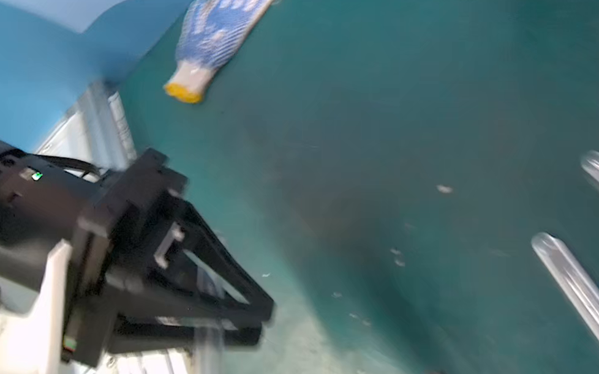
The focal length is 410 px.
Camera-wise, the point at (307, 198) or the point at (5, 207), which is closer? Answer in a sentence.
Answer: In the comparison between the point at (307, 198) and the point at (5, 207), the closer to the camera is the point at (5, 207).
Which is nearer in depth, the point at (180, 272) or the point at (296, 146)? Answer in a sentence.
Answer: Between the point at (180, 272) and the point at (296, 146), the one closer to the camera is the point at (180, 272).
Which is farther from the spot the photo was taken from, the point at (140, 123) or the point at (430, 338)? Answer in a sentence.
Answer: Measured from the camera, the farther of the point at (140, 123) and the point at (430, 338) is the point at (140, 123).
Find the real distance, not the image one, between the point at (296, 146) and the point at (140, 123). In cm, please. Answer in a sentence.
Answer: The distance from the point at (296, 146) to the point at (140, 123) is 28.0 centimeters.
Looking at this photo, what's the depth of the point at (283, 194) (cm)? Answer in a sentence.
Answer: From the look of it, the point at (283, 194) is 40.1 centimeters from the camera.
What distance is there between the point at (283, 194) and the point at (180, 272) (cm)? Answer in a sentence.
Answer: The distance of the point at (283, 194) from the point at (180, 272) is about 19.2 centimeters.
